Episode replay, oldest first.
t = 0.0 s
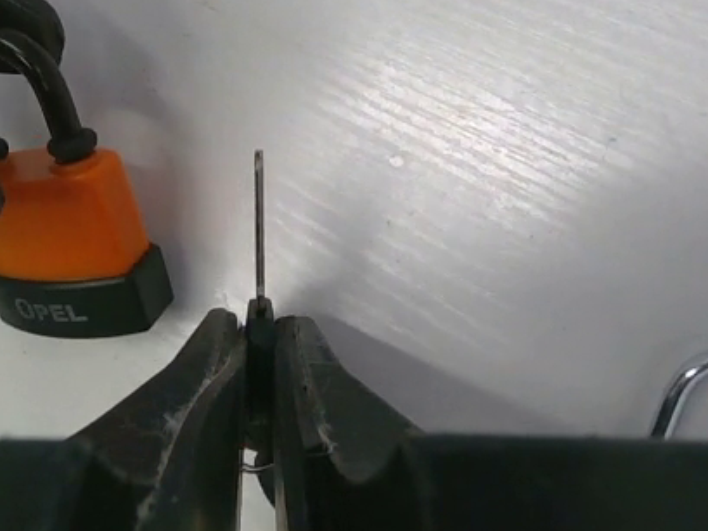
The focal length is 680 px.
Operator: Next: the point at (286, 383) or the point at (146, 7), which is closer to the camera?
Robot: The point at (286, 383)
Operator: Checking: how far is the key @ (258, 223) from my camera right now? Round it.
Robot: 16 centimetres
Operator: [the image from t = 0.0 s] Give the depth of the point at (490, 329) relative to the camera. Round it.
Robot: 15 centimetres
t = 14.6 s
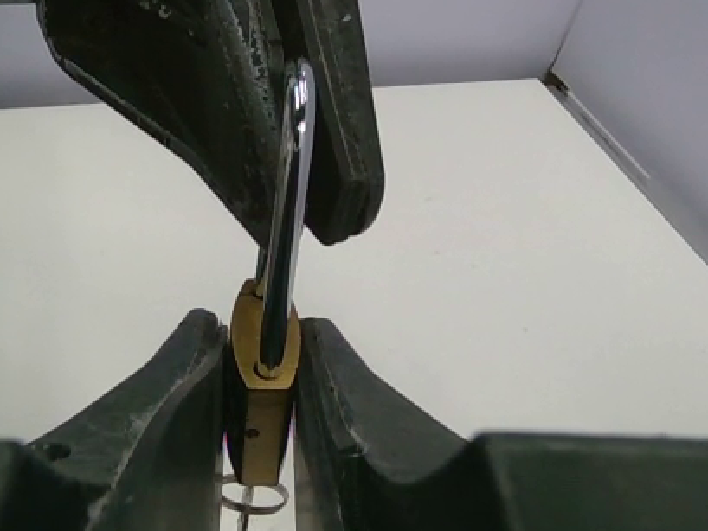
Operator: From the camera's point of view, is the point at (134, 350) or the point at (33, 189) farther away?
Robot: The point at (33, 189)
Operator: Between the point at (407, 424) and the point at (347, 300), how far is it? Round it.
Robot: 49 centimetres
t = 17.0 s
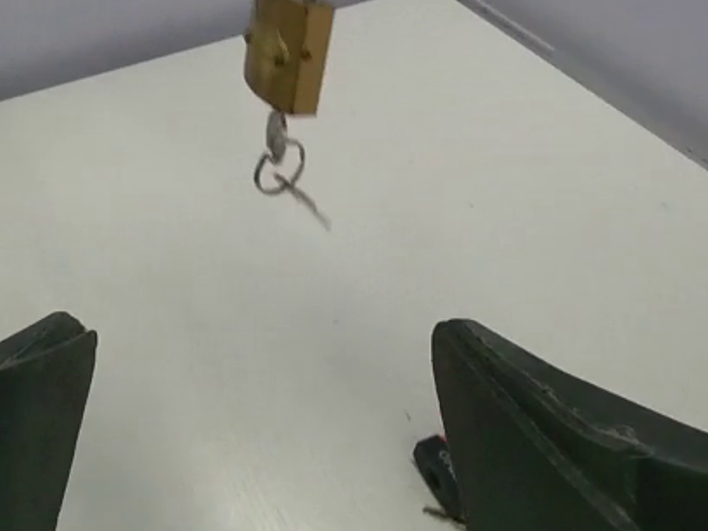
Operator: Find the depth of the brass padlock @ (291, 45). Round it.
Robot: 15 centimetres
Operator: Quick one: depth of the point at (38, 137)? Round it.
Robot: 63 centimetres
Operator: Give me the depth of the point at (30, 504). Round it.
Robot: 11 centimetres
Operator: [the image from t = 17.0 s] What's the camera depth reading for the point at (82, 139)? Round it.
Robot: 63 centimetres
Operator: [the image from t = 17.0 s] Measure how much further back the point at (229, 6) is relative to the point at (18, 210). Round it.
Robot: 22 centimetres
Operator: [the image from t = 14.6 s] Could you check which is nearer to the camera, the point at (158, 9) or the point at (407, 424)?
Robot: The point at (407, 424)
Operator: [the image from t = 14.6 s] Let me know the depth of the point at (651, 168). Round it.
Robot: 79 centimetres
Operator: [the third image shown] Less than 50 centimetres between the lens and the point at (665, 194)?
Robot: No
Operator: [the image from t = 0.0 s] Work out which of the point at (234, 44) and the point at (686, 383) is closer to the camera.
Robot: The point at (686, 383)
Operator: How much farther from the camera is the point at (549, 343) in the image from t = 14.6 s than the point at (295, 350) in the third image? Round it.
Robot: 9 centimetres
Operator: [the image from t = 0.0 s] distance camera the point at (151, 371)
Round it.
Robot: 18 centimetres
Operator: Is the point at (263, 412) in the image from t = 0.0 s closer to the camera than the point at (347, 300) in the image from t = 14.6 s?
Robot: Yes
